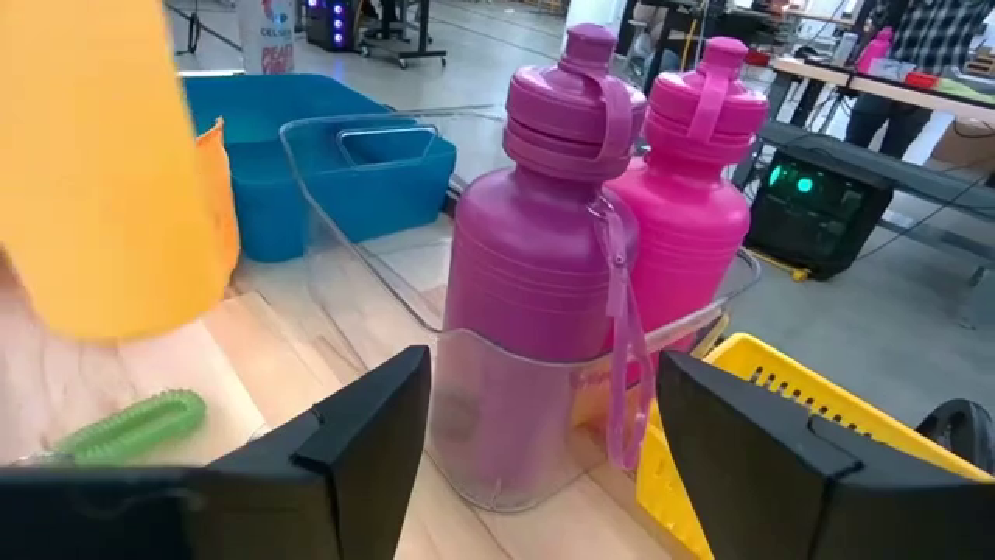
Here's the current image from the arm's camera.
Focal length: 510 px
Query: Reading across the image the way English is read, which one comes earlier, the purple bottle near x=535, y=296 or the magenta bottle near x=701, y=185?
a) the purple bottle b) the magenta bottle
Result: a) the purple bottle
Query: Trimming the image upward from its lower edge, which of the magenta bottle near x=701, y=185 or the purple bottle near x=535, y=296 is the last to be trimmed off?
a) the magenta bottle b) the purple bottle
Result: a) the magenta bottle
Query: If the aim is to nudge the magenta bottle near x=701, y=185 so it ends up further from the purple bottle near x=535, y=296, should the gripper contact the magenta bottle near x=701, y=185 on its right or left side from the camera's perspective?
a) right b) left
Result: b) left
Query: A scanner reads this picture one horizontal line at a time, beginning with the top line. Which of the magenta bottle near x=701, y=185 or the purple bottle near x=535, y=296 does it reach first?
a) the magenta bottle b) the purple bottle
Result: a) the magenta bottle
